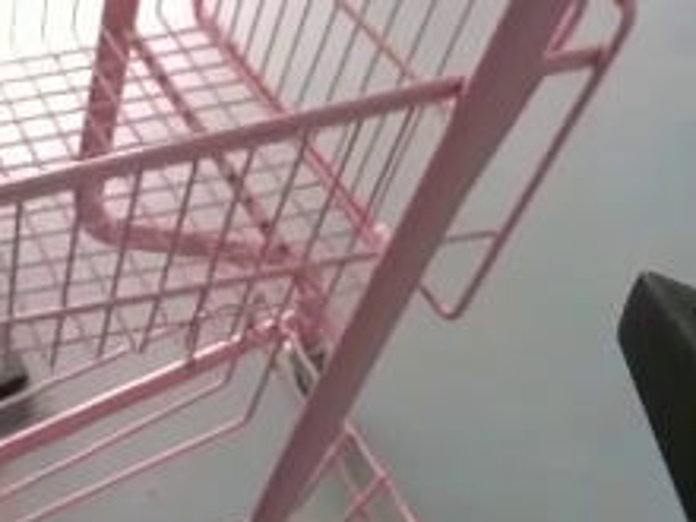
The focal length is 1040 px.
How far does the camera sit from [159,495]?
117.4 cm

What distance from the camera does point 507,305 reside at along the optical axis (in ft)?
4.883

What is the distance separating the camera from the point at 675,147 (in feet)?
5.900

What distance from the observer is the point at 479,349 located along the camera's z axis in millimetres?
1427

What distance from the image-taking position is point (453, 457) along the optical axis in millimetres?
1307

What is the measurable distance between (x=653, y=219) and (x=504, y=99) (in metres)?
1.246

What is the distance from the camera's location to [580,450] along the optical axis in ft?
4.404

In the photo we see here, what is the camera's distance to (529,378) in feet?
4.617

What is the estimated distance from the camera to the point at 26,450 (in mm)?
1086

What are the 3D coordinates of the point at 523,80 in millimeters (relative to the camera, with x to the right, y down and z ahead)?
(72, -77, 480)

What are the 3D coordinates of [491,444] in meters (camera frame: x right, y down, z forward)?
(0.169, 0.230, 1.328)

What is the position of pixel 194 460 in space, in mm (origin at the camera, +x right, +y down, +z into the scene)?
(-184, 238, 1211)

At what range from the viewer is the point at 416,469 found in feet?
4.203
